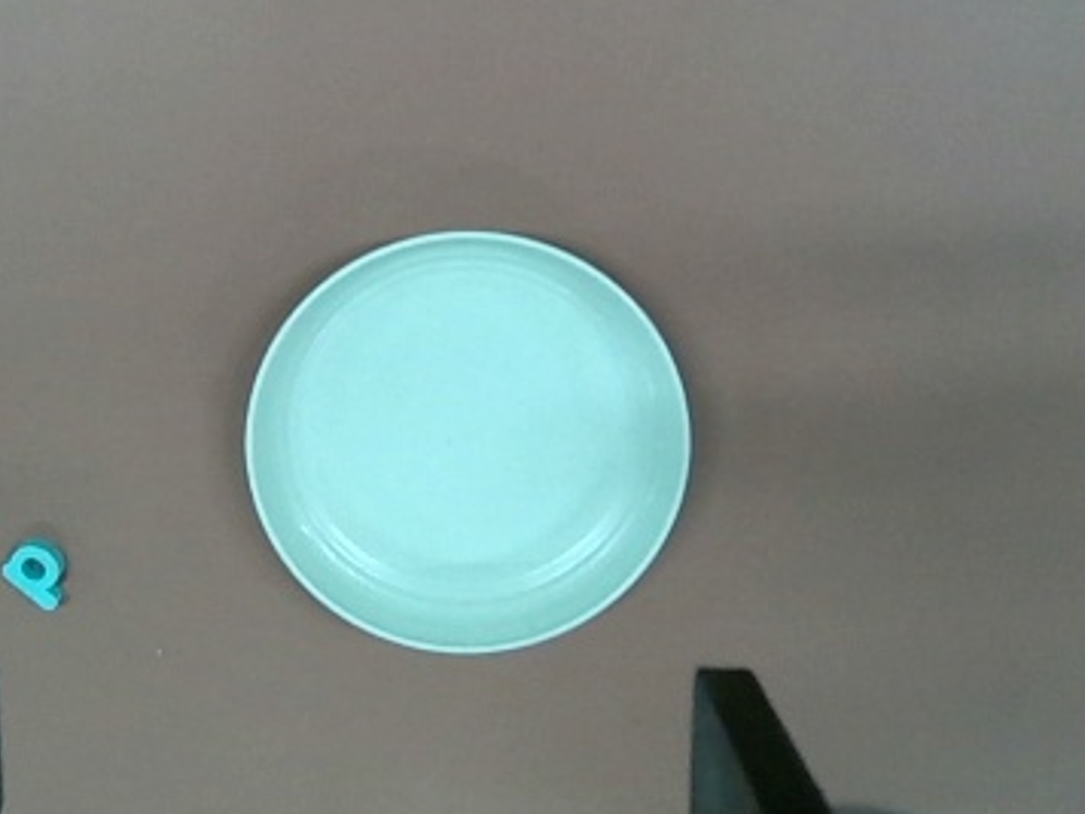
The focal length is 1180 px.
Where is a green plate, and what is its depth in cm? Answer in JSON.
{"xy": [467, 443], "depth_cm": 54.9}
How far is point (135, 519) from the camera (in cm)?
56.2
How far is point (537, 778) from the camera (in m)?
0.586
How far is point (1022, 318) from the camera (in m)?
0.540
